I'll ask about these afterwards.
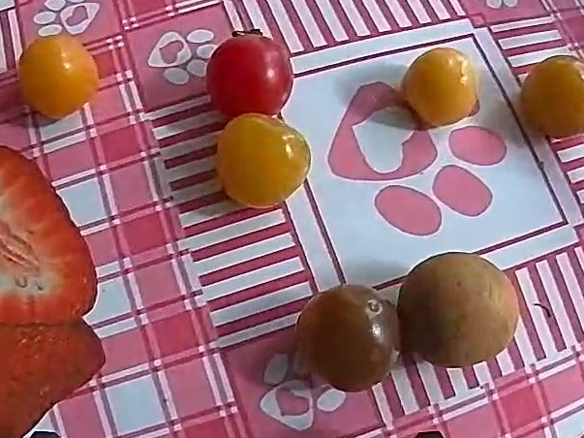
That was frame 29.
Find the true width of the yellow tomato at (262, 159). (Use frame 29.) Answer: 0.9 inches
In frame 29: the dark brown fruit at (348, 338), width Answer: 0.8 inches
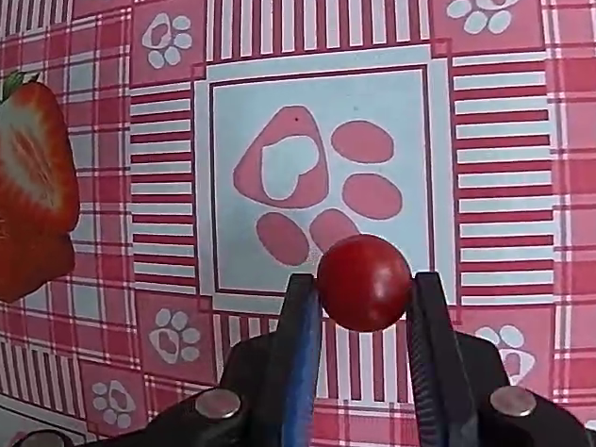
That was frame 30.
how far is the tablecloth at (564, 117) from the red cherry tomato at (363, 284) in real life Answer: 2.7 inches
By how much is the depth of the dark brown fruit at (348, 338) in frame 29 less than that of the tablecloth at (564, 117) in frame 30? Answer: 0.9 inches
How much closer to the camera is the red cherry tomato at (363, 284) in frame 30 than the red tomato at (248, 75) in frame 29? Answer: 0.9 inches
